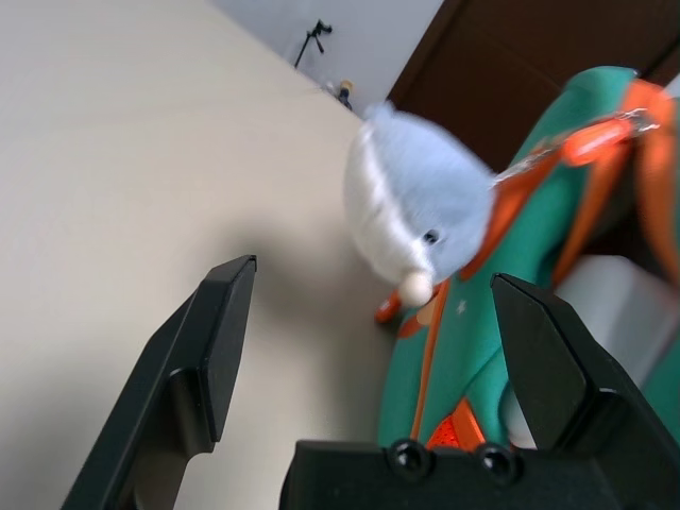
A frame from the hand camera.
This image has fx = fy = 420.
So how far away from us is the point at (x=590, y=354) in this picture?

about 8.5 cm

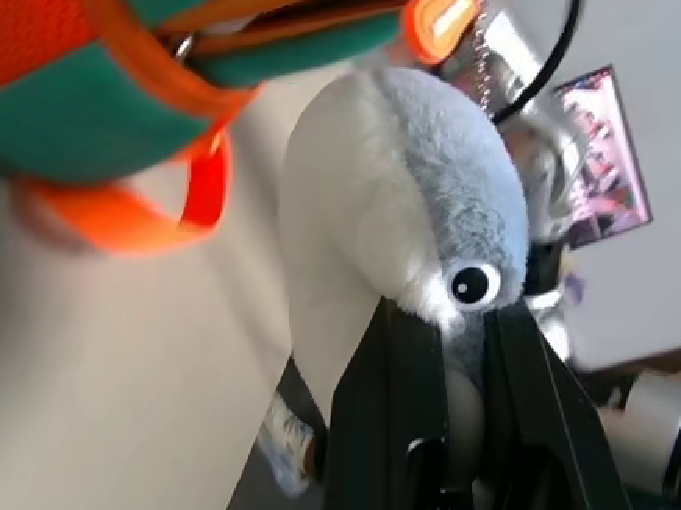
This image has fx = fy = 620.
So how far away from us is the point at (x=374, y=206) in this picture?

about 11.2 cm

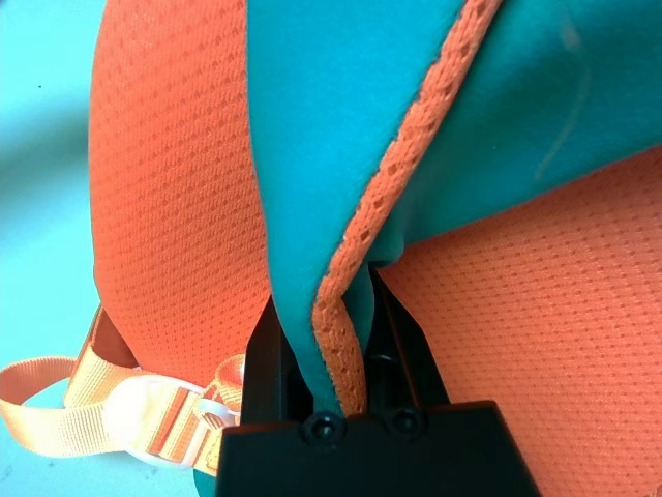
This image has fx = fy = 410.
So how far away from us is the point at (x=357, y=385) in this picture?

about 8.0 cm

